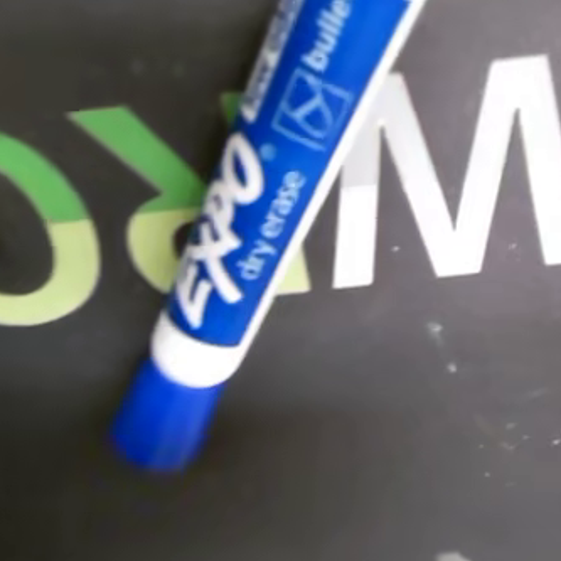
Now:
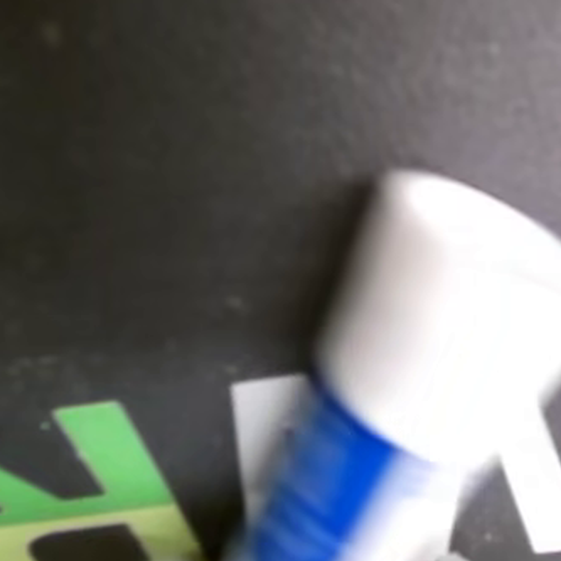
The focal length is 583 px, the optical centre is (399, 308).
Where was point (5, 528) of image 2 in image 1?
[159, 213]
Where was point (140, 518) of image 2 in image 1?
hidden
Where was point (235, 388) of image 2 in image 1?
hidden
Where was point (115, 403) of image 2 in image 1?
hidden
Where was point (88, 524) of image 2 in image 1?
hidden
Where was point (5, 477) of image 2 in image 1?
[173, 160]
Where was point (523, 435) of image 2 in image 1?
[545, 143]
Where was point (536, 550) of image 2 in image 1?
[547, 261]
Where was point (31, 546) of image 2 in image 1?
[174, 234]
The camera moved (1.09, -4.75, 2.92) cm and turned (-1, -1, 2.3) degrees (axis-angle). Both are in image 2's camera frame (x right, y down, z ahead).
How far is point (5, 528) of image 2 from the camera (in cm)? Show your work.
Match in image 1: (159, 213)
Lens distortion: small
With the camera's turn undone = (159, 213) rotated by (1, 1, -2.3) degrees = (166, 213)
Disparity in y = 213 - 528 = -315 px
Pixels from centre = 213 - 308 = -95 px
Depth = (focal length * move down - pixels from centre * move ahead) / disparity = (583 * (-4.75) - (-95) * 2.92) / (-315) = (-2769.25 - (-277.4)) / (-315) = -2491.85 / (-315) = 7.9 cm
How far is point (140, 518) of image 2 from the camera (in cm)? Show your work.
Match in image 1: hidden, so can't triangulate
Depth by eye: about 7.9 cm
